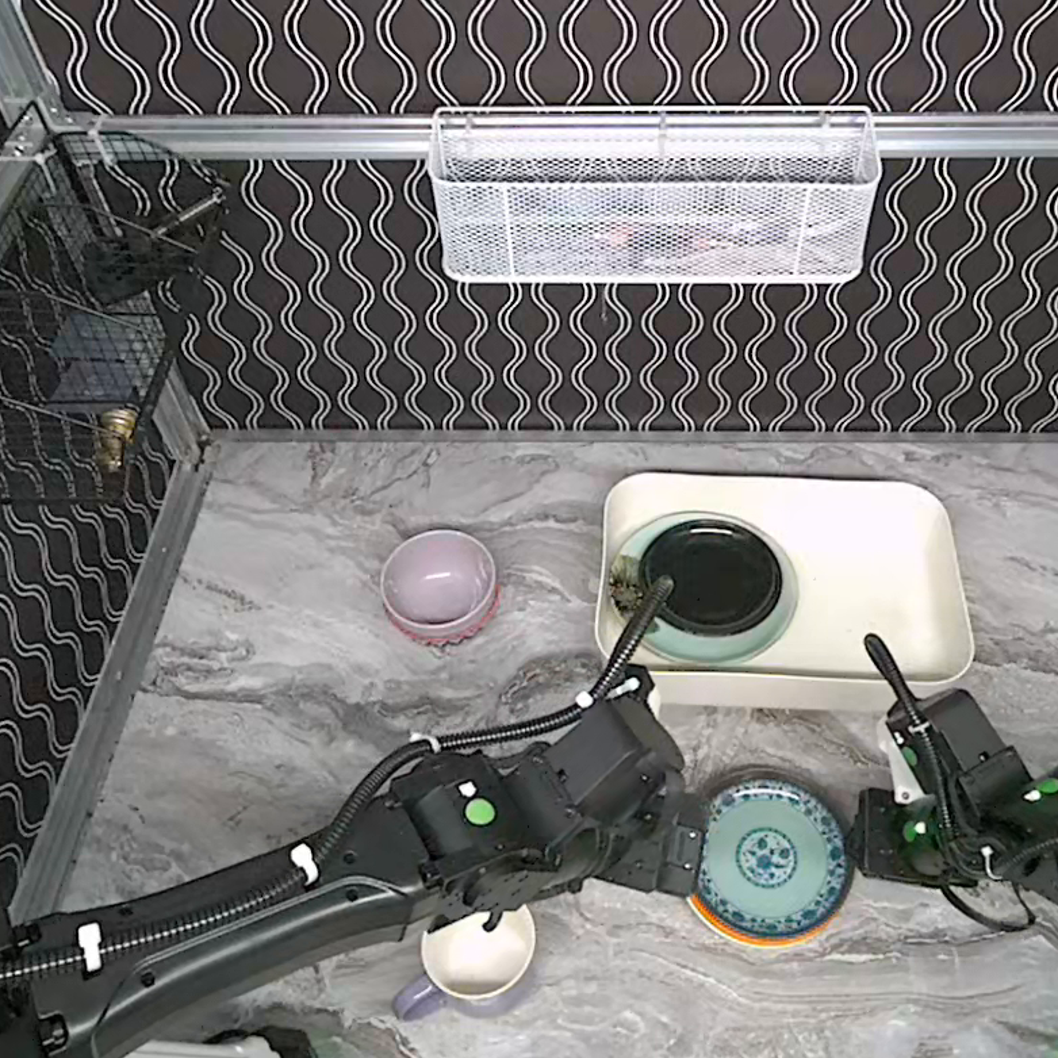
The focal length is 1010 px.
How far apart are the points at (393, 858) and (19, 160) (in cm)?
76.2
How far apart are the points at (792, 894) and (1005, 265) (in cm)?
69.4
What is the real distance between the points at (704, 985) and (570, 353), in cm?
68.9
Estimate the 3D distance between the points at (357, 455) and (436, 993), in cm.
65.3
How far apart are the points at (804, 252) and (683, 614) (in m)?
0.369
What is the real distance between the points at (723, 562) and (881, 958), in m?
0.403
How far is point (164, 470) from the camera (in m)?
1.235
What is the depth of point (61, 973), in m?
0.426
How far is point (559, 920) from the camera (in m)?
0.868
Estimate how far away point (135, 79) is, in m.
0.926
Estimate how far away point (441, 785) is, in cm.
54.4
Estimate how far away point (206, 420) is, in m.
1.254
